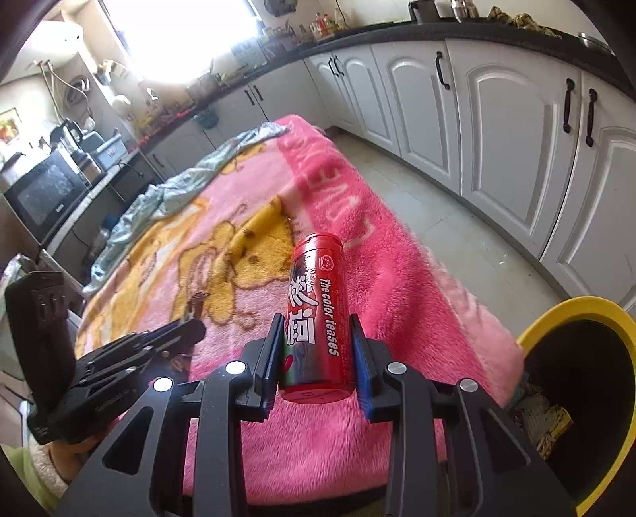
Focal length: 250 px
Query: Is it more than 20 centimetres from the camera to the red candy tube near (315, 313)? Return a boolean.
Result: false
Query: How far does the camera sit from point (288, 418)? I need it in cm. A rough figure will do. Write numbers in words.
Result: sixteen centimetres
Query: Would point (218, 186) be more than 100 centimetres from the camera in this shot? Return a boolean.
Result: false
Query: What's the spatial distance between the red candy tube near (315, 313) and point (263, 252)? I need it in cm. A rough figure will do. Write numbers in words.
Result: twenty centimetres
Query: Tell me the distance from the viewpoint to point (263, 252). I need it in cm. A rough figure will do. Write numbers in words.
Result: twenty-nine centimetres
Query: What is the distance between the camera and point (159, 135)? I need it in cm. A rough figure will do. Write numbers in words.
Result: one hundred twenty-four centimetres
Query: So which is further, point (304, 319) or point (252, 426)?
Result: point (252, 426)
